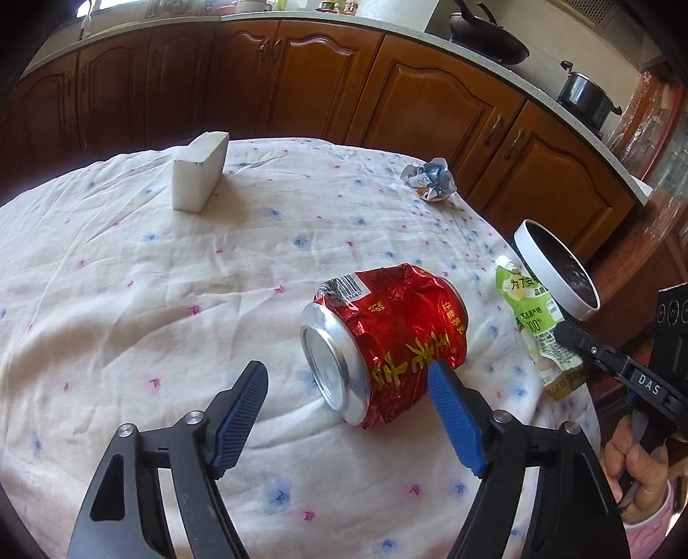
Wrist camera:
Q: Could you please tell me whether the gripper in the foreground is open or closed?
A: It is open.
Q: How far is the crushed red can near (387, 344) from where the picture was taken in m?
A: I'd say 0.124 m.
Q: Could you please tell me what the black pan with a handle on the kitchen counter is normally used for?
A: It is normally used for cooking food on a stove.
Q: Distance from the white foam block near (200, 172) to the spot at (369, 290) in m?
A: It comes to 0.175 m.
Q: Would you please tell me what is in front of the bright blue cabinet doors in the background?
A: The cabinet doors are actually brown rather than bright blue, and a table covered with a patterned cloth is in front of them.
